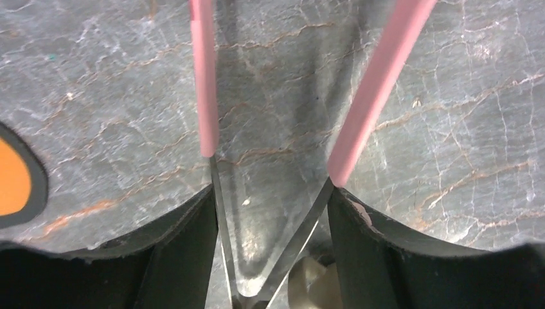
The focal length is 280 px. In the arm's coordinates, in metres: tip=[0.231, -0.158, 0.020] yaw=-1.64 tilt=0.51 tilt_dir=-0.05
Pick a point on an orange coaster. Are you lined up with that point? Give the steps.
Orange coaster: at (9, 177)
Where the gripper would land: (273, 182)
Offset right in the picture ≈ -0.150 m
Offset up in the picture ≈ 0.005 m
Picture right, in the arm's axes = (cos(yaw), sin(yaw)) = (cos(-1.64), sin(-1.64)) = (-0.069, -0.998)
Picture up, in the arm's axes = (-sin(yaw), cos(yaw)) = (0.998, -0.069)
Move = offset right · picture right + offset up · picture up = -0.150 · (-0.069, -0.998) + 0.005 · (0.998, -0.069) = (0.015, 0.149) m
New position = tip + move = (0.231, -0.158) + (0.015, 0.149) = (0.246, -0.009) m
Distance to move = √(0.015² + 0.149²) = 0.150 m
Lined up (within 0.02 m)? 0.150 ≥ 0.02, so no
